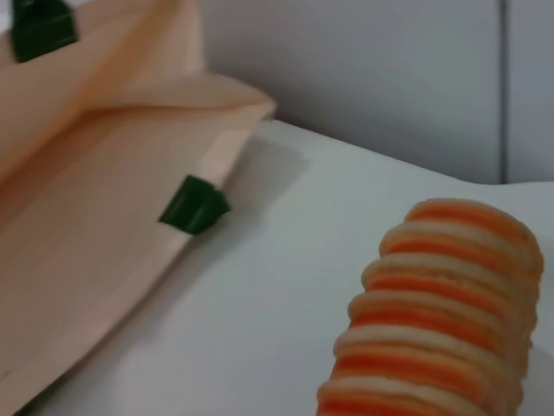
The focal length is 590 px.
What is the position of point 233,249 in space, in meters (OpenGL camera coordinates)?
(-0.029, -0.028, -0.404)

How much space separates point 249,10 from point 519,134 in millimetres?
221

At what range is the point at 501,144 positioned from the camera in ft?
1.26

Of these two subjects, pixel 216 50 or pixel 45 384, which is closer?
pixel 45 384

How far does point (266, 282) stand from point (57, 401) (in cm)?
14.3

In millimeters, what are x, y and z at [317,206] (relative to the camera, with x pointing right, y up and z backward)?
(28, 1, -411)

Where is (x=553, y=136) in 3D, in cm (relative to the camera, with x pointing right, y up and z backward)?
(16.3, 4.2, -35.4)

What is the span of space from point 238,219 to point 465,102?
17.0cm

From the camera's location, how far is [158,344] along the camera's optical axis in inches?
14.40

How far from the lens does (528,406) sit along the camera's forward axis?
0.920 feet

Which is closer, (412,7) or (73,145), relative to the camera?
(412,7)

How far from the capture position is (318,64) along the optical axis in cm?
44.9

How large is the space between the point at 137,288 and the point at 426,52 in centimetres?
23.9

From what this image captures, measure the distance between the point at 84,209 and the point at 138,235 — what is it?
2.38 inches

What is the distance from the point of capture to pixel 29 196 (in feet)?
1.56

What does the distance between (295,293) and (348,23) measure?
0.18 m

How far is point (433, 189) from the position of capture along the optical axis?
392mm

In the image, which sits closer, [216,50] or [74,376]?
[74,376]

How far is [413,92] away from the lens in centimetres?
40.6

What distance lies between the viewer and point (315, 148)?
45.4cm

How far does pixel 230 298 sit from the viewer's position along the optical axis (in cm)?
37.5
